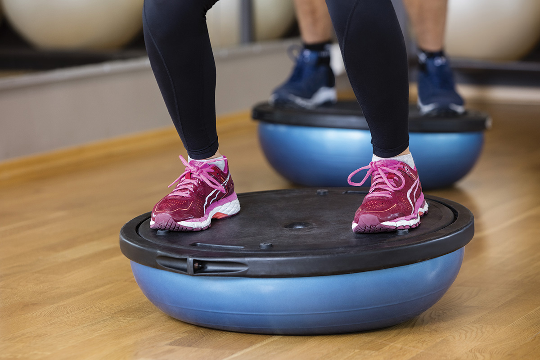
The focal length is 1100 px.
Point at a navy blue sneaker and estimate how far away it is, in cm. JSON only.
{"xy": [307, 83], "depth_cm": 310.9}
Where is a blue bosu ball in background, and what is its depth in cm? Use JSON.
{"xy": [351, 145], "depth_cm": 285.4}
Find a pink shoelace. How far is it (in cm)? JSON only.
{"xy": [380, 180], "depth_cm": 197.3}
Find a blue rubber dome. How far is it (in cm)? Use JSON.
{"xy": [298, 266], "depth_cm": 178.8}
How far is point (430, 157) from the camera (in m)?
2.881
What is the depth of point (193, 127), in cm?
204.8
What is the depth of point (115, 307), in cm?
204.9
